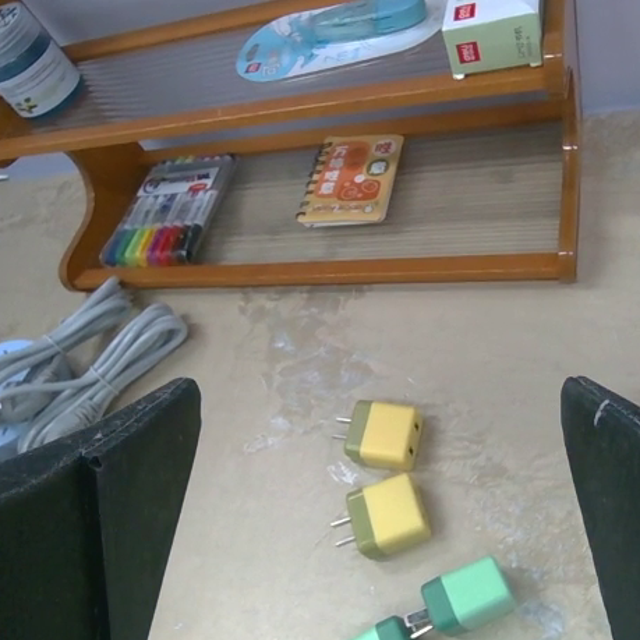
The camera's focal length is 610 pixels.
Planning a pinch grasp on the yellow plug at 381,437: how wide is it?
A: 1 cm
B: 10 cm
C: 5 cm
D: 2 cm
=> C
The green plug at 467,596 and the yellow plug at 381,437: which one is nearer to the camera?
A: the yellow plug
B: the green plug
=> B
